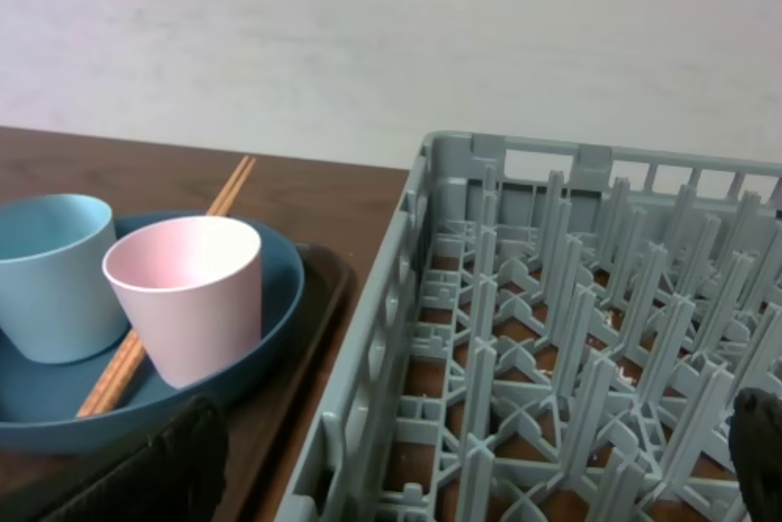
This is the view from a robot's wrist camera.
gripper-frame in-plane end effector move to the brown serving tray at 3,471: 0.230 meters left and 0.133 meters down
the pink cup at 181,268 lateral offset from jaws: 0.173 meters left
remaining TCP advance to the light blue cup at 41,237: 0.205 meters
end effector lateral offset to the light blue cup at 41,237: 0.258 meters left
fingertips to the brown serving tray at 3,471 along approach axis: 0.109 meters
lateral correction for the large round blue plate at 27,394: left
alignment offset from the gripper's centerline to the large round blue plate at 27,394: 0.251 meters left and 0.122 meters down
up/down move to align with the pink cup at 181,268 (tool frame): 0.065 meters down
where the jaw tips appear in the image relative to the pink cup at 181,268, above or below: below
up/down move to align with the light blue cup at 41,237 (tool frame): 0.048 meters down
